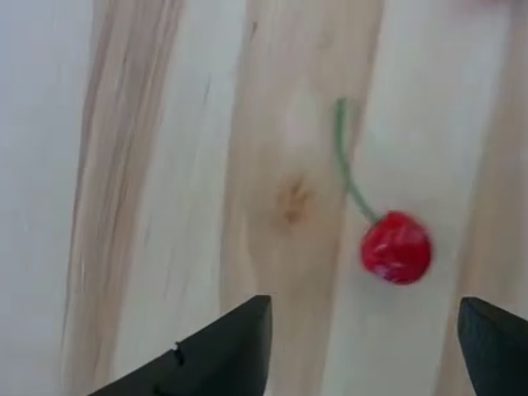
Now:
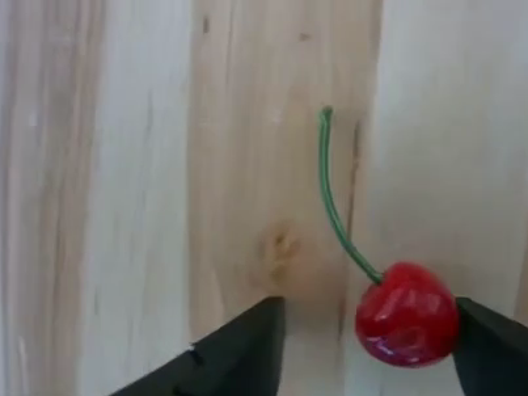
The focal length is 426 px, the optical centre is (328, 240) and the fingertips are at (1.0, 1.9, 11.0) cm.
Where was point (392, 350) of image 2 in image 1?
[385, 272]
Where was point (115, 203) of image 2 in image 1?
[172, 156]
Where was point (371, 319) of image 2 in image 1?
[371, 249]
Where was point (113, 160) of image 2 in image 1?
[173, 123]
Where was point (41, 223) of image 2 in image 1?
[111, 167]
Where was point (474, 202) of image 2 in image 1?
[437, 175]
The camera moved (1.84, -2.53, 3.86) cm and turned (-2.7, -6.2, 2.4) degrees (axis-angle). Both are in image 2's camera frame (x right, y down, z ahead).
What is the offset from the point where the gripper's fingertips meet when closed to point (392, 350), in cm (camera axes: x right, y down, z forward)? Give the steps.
In image 1: (385, 272)
Lens distortion: small
Without the rotation = (385, 272) rotated by (2.7, 6.2, -2.4) degrees = (434, 249)
Shift in y = 249 − 350 = -101 px
Pixels from centre = 249 − 240 = 9 px
Depth = (focal length × move down − pixels from centre × move ahead) ÷ shift = (426 × (-2.53) − 9 × 3.86) ÷ (-101) = (-1077.78 − 34.74) ÷ (-101) = -1112.52 ÷ (-101) = 11.0 cm
Right of the camera = (x − centre x) × depth ÷ focal length = (392 − 328) × 11.0 ÷ 426 = 1.7 cm
Down from the camera = (y − centre y) × depth ÷ focal length = (350 − 240) × 11.0 ÷ 426 = 2.8 cm
Offset = (right, down, depth) − fingertips = (1.7, 2.8, 11.0) − (1.0, 1.9, 11.0) = (0.7, 0.9, 0.0) cm
Would closing now pinch that exact spot? yes
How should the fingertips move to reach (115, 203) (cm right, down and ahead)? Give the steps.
In image 1: (172, 156)
Lens distortion: small
Without the rotation = (172, 156) rotated by (2.7, 6.2, -2.4) degrees = (218, 144)
Shift in x = 218 − 115 = 103 px
Pixels from centre = 218 − 328 = -110 px
Depth = (focal length × move right − pixels from centre × move ahead) ÷ shift = (426 × 1.84 − (-110) × 3.86) ÷ 103 = (783.84 − (-424.6)) ÷ 103 = 1208.44 ÷ 103 = 11.7 cm
Right of the camera = (x − centre x) × depth ÷ focal length = (115 − 328) × 11.7 ÷ 426 = -5.8 cm
Down from the camera = (y − centre y) × depth ÷ focal length = (203 − 240) × 11.7 ÷ 426 = -1.0 cm
Offset = (right, down, depth) − fingertips = (-5.8, -1.0, 11.7) − (1.0, 1.9, 11.0) = (-6.8, -2.9, 0.7) cm
Would closing now pinch that exact spot? no
